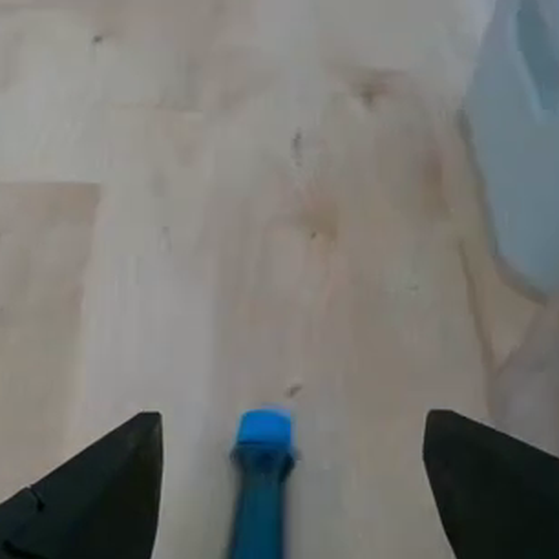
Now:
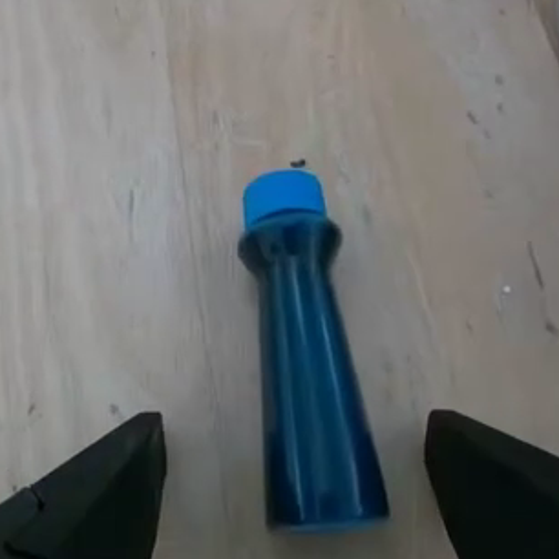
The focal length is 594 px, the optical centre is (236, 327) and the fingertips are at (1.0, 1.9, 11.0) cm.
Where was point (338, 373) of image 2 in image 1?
out of view
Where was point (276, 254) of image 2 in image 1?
[252, 468]
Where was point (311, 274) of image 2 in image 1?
[271, 487]
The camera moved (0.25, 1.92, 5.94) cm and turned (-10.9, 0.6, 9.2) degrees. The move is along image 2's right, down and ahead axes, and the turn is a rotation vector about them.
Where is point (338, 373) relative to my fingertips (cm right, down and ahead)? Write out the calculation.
Match in image 1: out of view, so can't triangulate
Estimated depth ≈ 9.9 cm
Right of the camera = (x − centre x) × depth / focal length = (338 − 236) × 9.9 / 594 = 1.7 cm
Down from the camera = (y − centre y) × depth / focal length = (373 − 327) × 9.9 / 594 = 0.8 cm
From the fingertips = (right, down, depth) − fingertips = (1.7, 0.8, 9.9) − (1.0, 1.9, 11.0) = (0.7, -1.1, -1.1) cm
Is that point where the fingertips would close? maybe
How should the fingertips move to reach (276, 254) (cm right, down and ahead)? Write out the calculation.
Match in image 1: (252, 468)
Lens distortion: small
Corrected for the turn = (252, 468) rotated by (10.9, -0.6, -9.2) degrees = (258, 349)
Parallax in y = 349 − 254 = 95 px
Pixels from centre = 349 − 327 = 22 px
Depth = (focal length × move down − pixels from centre × move ahead) / parallax = (594 × 1.92 − 22 × 5.94) / 95 = (1140.48 − 130.68) / 95 = 1009.8 / 95 = 10.6 cm
Right of the camera = (x − centre x) × depth / focal length = (276 − 236) × 10.6 / 594 = 0.7 cm
Down from the camera = (y − centre y) × depth / focal length = (254 − 327) × 10.6 / 594 = -1.3 cm
From the fingertips = (right, down, depth) − fingertips = (0.7, -1.3, 10.6) − (1.0, 1.9, 11.0) = (-0.3, -3.2, -0.4) cm
Is that point where the fingertips would close? no
